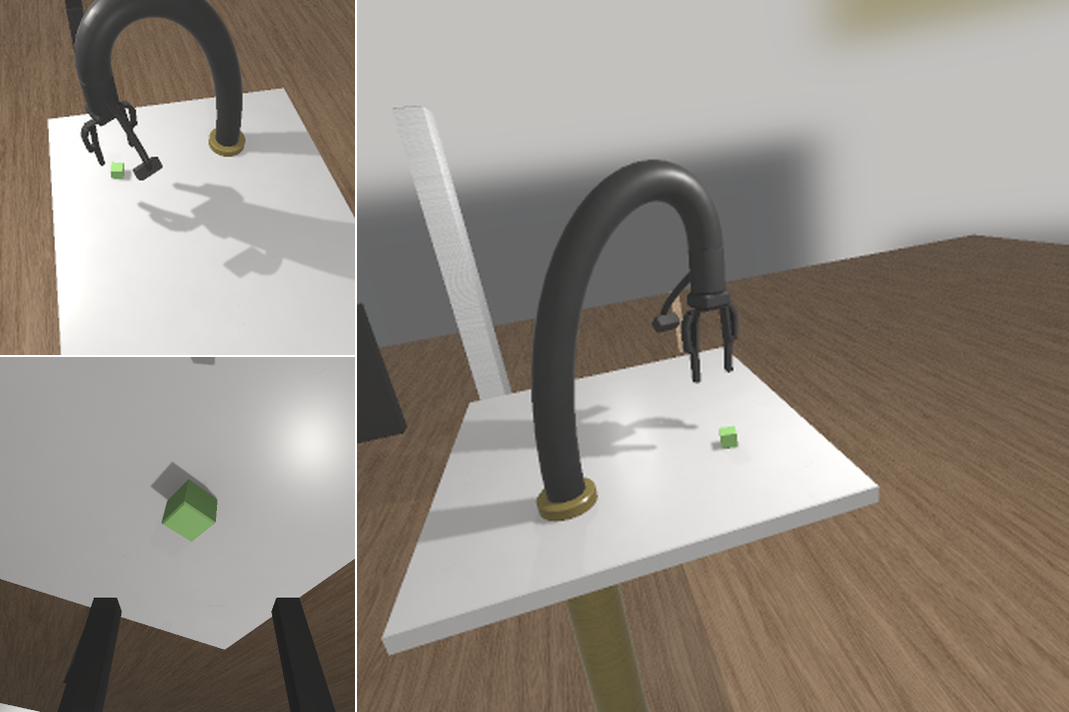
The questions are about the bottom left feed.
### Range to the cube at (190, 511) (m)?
around 0.21 m

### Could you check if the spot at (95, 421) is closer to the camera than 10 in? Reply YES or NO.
YES

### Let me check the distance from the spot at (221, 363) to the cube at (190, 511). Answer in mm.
around 90 mm

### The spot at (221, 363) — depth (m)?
around 0.17 m

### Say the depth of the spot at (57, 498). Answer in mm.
around 259 mm

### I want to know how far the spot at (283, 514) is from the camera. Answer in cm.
around 24 cm

